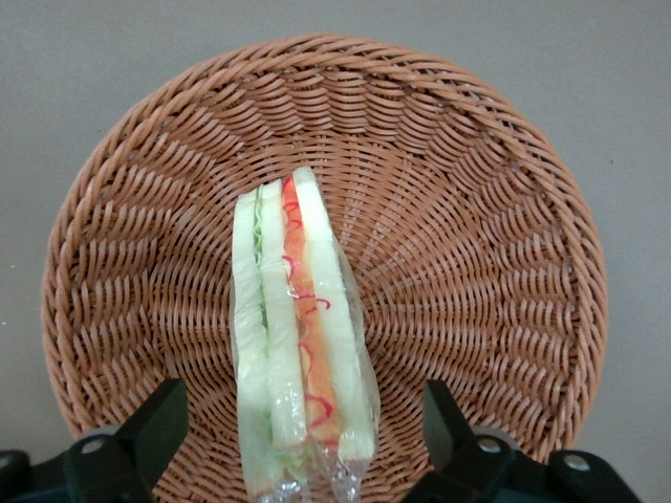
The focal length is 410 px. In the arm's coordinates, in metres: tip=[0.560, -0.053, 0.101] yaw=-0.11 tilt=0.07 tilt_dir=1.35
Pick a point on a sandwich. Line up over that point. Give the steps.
Sandwich: pixel (299, 345)
Spot straight below the gripper: (308, 387)
Offset right in the image: about -0.003 m
Offset up in the image: about 0.018 m
Image right, in the arm's axes = (cos(yaw), sin(yaw)) = (cos(-0.11), sin(-0.11)) = (0.994, -0.110)
Image up, in the arm's axes = (-sin(yaw), cos(yaw)) = (0.110, 0.994)
Move = offset right * image right + offset up * image up = -0.003 * (0.994, -0.110) + 0.018 * (0.110, 0.994) = (-0.001, 0.018) m
Goal = tip + move = (0.560, -0.053) + (-0.001, 0.018) = (0.559, -0.035) m
Distance to move = sqrt((-0.001)^2 + 0.018^2) = 0.018 m
Lined up already (within 0.02 m)? 0.018 < 0.02, so yes
